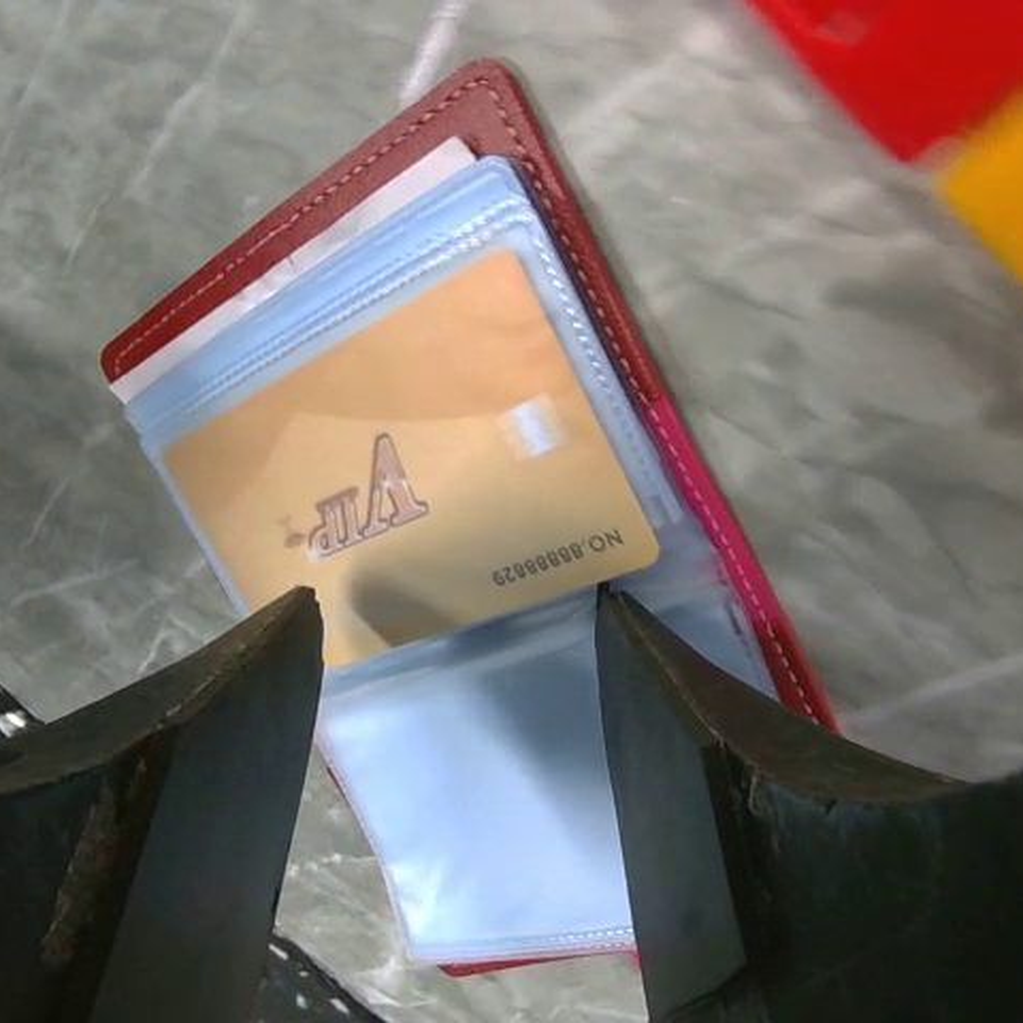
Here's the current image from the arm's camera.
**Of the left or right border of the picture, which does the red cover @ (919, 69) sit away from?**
Left.

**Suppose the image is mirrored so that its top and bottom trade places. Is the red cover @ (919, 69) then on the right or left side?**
Right.

